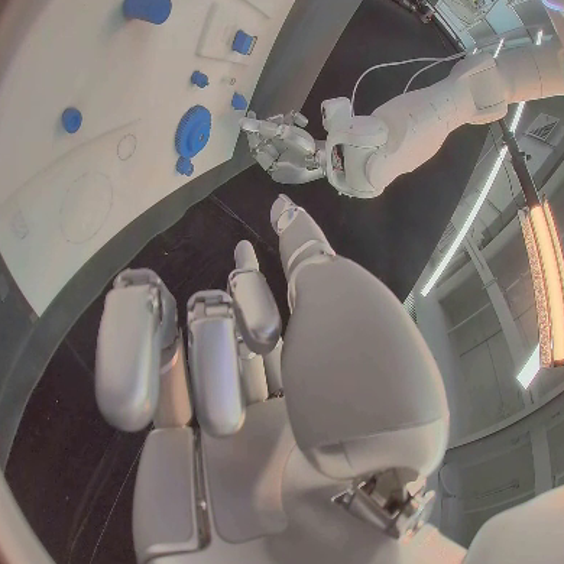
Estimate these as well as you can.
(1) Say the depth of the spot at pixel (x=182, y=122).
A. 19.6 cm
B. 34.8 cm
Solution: A
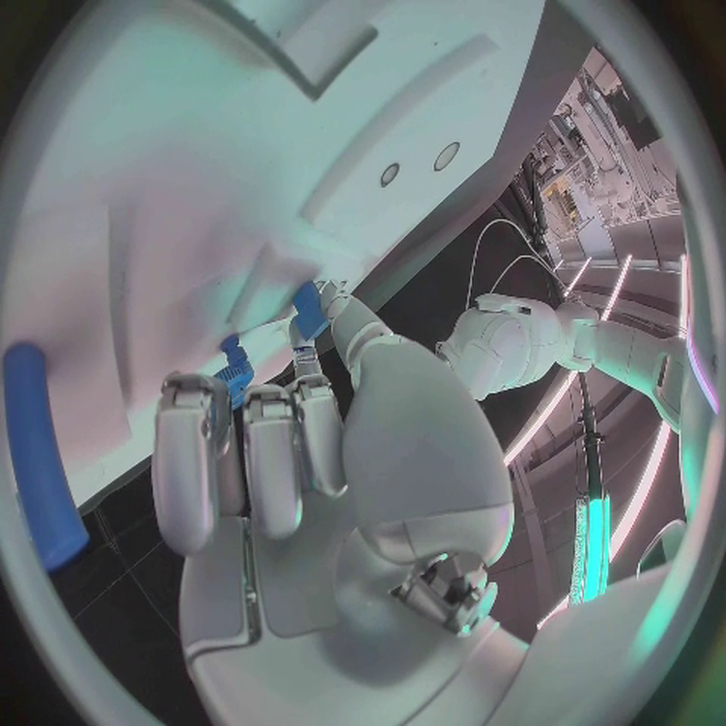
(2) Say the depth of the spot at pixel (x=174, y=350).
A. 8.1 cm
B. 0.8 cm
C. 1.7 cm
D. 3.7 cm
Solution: A
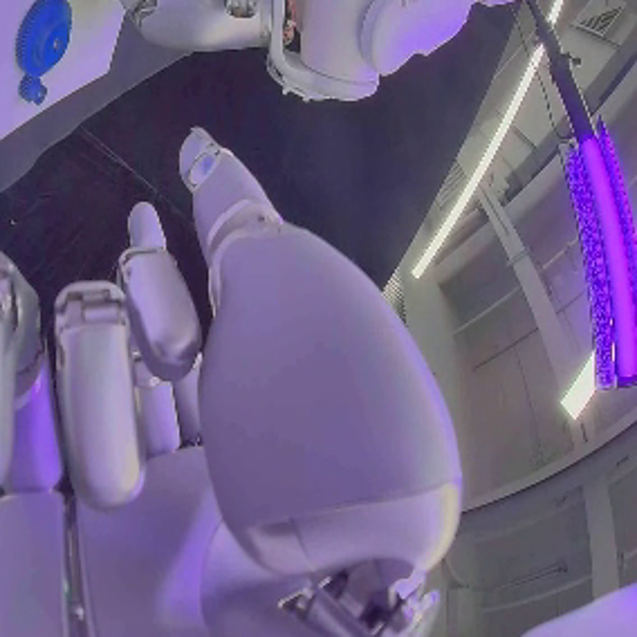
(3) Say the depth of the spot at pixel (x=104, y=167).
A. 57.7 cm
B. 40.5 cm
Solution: A
